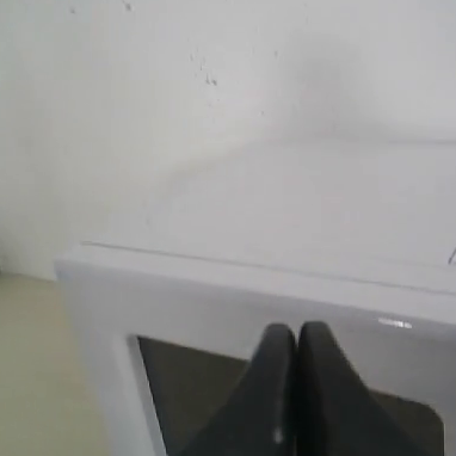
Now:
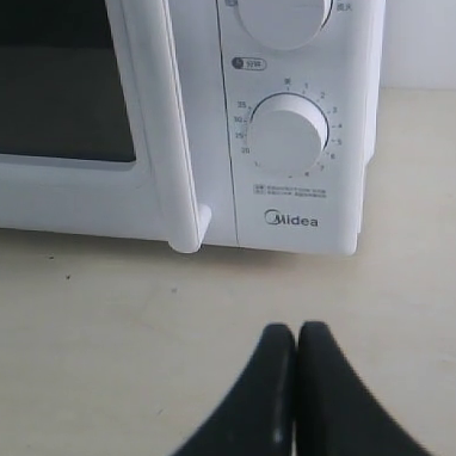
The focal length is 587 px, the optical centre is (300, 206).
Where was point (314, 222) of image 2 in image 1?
out of view
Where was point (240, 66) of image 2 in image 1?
out of view
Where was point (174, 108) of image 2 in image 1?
out of view
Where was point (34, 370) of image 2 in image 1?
out of view
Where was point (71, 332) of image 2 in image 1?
out of view
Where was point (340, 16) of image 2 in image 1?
out of view
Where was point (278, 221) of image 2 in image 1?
out of view
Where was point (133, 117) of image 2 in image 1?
out of view
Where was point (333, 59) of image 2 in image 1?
out of view
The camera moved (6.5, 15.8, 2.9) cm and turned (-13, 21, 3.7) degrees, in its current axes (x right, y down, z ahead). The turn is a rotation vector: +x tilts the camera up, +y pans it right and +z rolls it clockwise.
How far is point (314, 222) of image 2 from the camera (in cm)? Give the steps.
Match in image 1: out of view, so can't triangulate
Depth by eye ~ 37.7 cm
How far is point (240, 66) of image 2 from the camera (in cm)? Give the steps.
Match in image 1: out of view, so can't triangulate
Depth by eye ~ 32.4 cm
